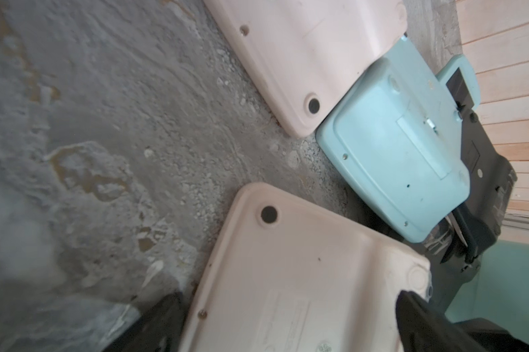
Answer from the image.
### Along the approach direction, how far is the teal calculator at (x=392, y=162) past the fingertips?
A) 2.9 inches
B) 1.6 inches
A) 2.9 inches

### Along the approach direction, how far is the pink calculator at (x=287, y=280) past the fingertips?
0.4 inches.

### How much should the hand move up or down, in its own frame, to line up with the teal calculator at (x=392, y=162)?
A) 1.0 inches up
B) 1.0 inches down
A) 1.0 inches up

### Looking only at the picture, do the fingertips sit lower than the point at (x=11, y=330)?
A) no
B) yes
A) no

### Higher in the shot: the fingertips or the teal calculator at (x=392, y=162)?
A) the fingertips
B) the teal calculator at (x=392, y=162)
B) the teal calculator at (x=392, y=162)

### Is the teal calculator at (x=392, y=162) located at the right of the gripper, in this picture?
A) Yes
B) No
A) Yes

